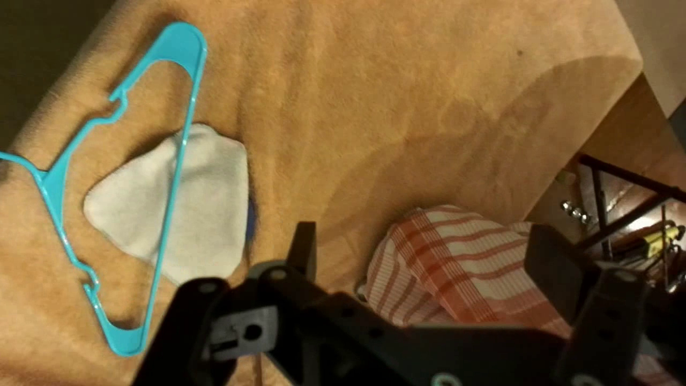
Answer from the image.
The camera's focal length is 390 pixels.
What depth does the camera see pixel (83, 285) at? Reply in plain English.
Around 48.2 centimetres.
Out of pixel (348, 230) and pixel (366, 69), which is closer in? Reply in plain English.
It looks like pixel (366, 69) is nearer.
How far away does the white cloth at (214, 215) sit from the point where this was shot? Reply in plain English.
46.8 centimetres from the camera.
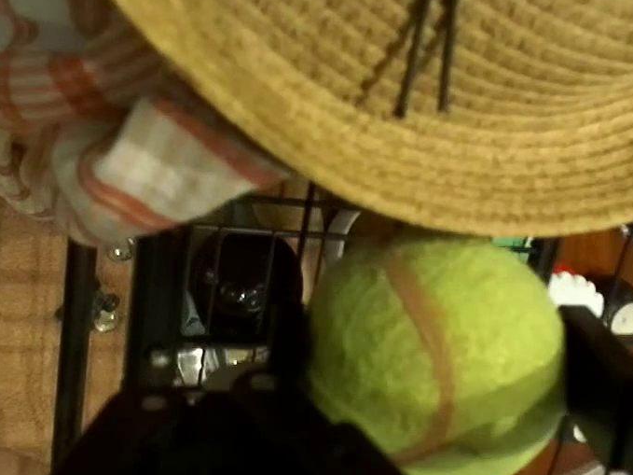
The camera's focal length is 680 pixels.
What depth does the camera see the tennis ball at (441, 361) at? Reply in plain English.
Around 13.7 centimetres.
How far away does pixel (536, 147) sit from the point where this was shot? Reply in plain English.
16.5 centimetres from the camera.
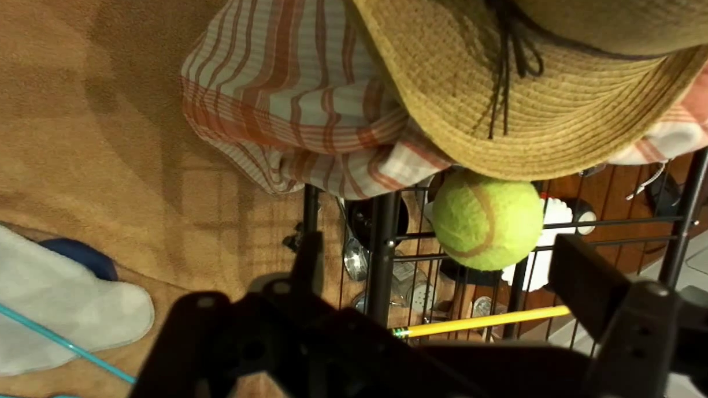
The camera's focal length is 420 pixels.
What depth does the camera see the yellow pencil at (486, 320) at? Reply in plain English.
Around 30.8 centimetres.
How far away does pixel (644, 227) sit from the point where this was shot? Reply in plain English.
83.7 centimetres from the camera.
